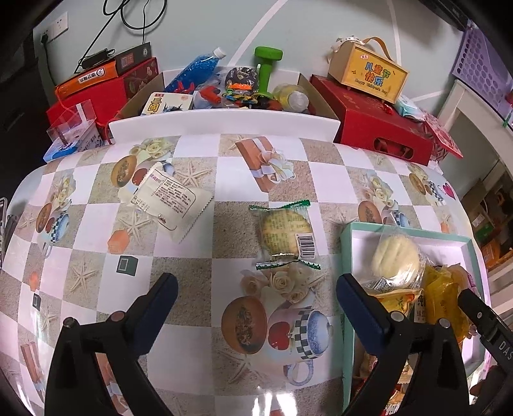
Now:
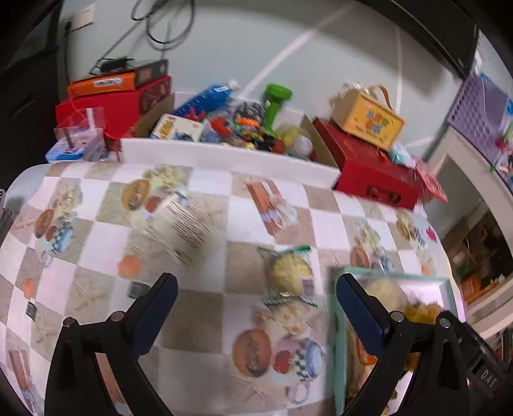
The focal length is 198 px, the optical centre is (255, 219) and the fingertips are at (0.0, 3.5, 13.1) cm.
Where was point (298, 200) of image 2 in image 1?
[294, 154]
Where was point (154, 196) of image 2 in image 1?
[140, 168]
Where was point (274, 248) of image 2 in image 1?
[268, 205]
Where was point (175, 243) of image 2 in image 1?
[160, 210]
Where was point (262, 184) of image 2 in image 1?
[253, 141]
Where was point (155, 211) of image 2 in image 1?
[141, 182]
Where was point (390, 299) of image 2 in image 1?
[406, 258]
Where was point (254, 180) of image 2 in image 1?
[244, 138]
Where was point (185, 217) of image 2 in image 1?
[169, 183]
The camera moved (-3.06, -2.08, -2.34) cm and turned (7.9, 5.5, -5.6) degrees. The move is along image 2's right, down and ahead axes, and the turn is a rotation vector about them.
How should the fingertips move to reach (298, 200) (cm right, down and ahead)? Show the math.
Match in image 1: (294, 154)
Lens distortion: too large to triangulate
Estimated depth ≈ 30.2 cm
Right of the camera = (x - centre x) * depth / focal length = (298 - 255) * 30.2 / 198 = 6.6 cm
Down from the camera = (y - centre y) * depth / focal length = (200 - 219) * 30.2 / 198 = -2.9 cm
From the fingertips = (right, down, depth) - fingertips = (6.6, -2.9, 30.2) - (0.0, 3.5, 13.1) = (6.6, -6.4, 17.1) cm
Would the fingertips close on that exact spot? no
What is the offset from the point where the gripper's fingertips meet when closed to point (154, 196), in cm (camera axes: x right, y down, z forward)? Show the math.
Match in image 1: (140, 168)
Lens distortion: too large to triangulate
Estimated depth ≈ 24.1 cm
Right of the camera ≈ -13.7 cm
Down from the camera ≈ -3.3 cm
From the fingertips = (right, down, depth) - fingertips = (-13.7, -3.3, 24.1) - (0.0, 3.5, 13.1) = (-13.7, -6.8, 11.0) cm
Would the fingertips close on that exact spot? no
